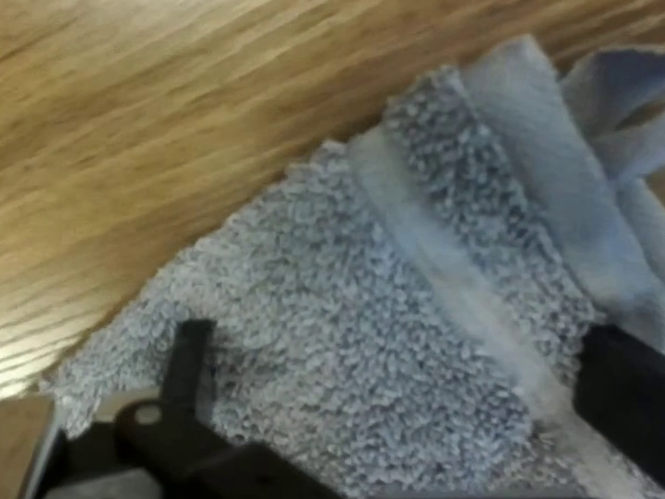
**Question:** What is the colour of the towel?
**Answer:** Light grey

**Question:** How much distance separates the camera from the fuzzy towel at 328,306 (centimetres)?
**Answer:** Roughly 15.8 centimeters.

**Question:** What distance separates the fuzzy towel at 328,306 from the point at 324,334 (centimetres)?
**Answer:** My estimate is 0.7 centimeters.

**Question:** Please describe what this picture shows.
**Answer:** A grey terry-cloth towel with smooth bands lies partly folded on a wood-grain surface, with dark gripper parts visible at the lower edges of the view.

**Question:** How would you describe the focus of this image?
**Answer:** The image is somewhat soft and lacks sharp detail.

